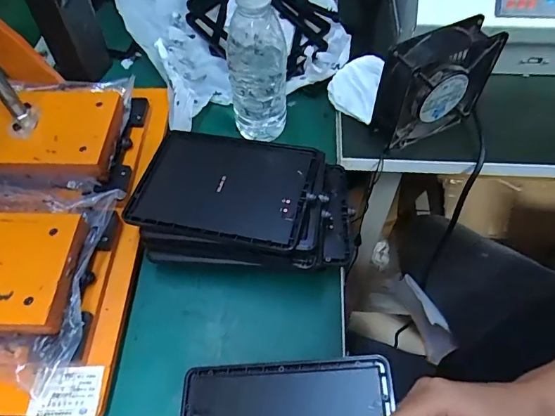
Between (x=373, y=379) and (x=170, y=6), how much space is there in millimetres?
559

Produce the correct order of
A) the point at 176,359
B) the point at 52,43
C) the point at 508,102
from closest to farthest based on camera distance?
the point at 176,359, the point at 52,43, the point at 508,102

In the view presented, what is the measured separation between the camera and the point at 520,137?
0.628m

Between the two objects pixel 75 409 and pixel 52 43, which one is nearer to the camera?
pixel 75 409

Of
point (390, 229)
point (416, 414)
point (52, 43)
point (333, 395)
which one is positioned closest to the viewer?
point (416, 414)

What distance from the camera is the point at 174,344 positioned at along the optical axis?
382mm

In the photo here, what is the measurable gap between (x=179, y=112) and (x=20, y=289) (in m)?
0.254

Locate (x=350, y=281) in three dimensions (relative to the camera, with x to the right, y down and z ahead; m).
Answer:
(0.178, 0.179, 1.023)

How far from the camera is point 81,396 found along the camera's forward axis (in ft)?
1.108

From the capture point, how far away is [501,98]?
57.7cm

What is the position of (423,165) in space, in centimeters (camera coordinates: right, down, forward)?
(16.6, -4.8, 47.6)

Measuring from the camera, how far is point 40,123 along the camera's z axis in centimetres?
44.0

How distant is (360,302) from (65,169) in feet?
2.608

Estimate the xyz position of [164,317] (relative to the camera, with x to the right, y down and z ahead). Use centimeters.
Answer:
(-10.4, 10.1, 38.7)

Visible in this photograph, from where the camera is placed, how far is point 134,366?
14.42 inches

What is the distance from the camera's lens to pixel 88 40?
0.543 metres

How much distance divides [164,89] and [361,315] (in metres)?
0.764

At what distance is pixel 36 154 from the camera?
16.54 inches

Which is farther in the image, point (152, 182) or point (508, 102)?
point (508, 102)

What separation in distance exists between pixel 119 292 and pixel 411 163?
33.6 cm

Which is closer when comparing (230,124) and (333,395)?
(333,395)

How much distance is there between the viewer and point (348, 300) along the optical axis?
3.404ft

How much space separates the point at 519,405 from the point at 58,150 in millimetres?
450
